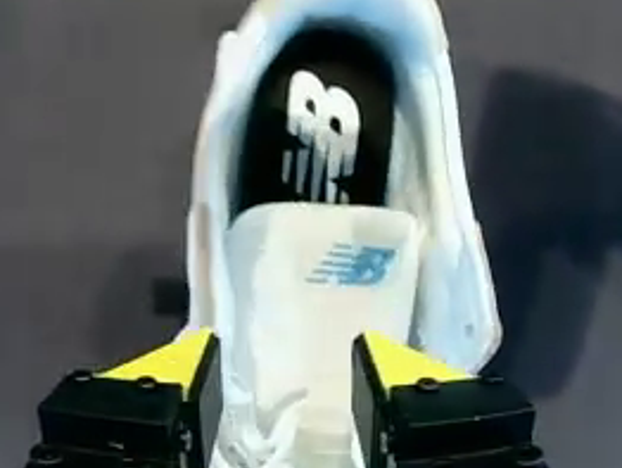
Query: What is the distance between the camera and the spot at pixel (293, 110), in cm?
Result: 19.1 cm.
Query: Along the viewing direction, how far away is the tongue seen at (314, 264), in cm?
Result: 15.4 cm.
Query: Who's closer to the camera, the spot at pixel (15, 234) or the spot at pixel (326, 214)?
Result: The spot at pixel (326, 214).
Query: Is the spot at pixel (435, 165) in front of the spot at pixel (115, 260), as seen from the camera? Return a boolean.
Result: True
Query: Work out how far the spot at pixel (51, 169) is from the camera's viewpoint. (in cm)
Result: 22.3 cm.
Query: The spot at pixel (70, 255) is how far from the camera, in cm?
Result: 22.8 cm.
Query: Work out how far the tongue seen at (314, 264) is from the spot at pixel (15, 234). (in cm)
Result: 16.6 cm.
